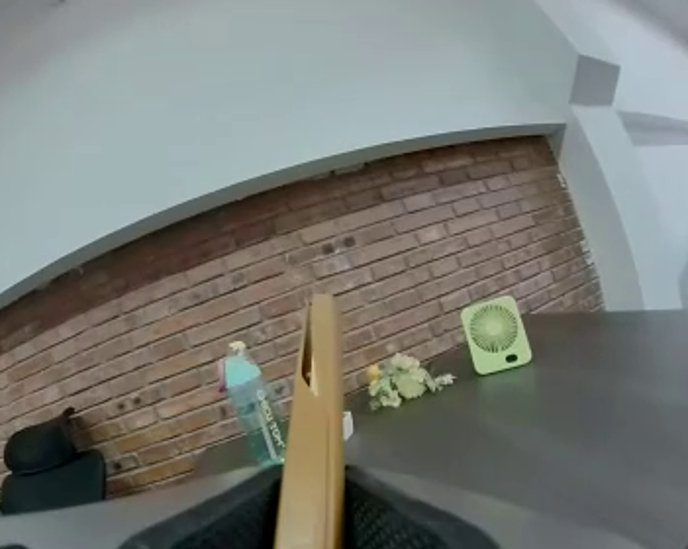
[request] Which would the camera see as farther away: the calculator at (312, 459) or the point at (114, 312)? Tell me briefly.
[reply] That's the point at (114, 312).
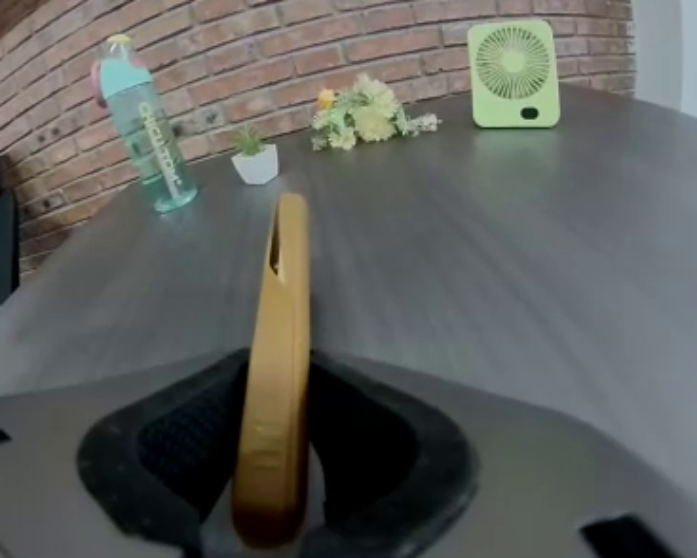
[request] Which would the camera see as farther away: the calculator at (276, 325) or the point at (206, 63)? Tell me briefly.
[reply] That's the point at (206, 63).
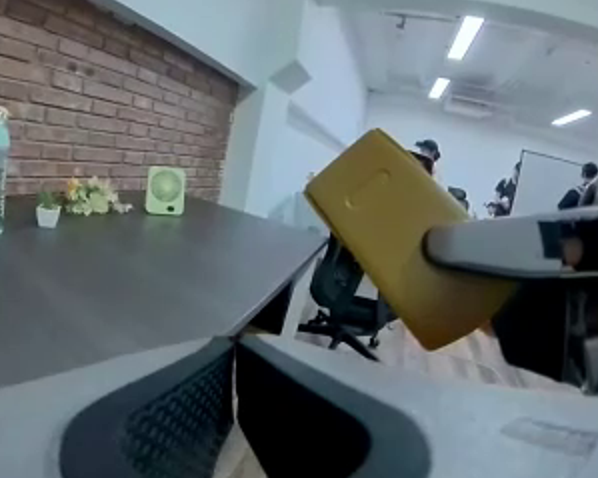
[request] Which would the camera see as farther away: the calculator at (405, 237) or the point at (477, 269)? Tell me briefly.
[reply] That's the calculator at (405, 237).
